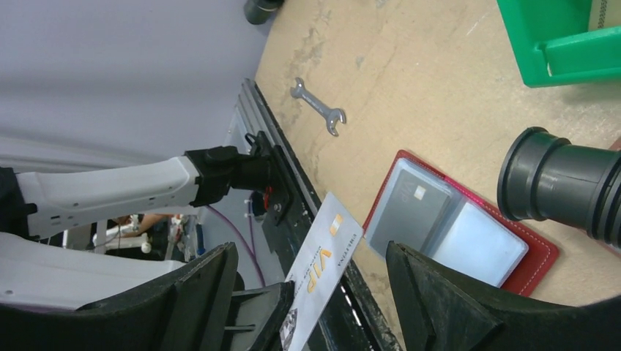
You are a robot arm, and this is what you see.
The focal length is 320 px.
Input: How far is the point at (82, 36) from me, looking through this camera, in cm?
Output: Around 59.1cm.
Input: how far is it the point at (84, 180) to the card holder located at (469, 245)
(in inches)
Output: Around 16.5in.
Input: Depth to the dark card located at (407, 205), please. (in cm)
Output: Around 28.7cm.
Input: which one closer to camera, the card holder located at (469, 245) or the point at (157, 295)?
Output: The point at (157, 295).
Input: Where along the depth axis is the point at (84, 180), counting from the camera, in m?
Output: Around 0.377m.
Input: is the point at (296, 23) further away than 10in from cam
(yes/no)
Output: Yes.
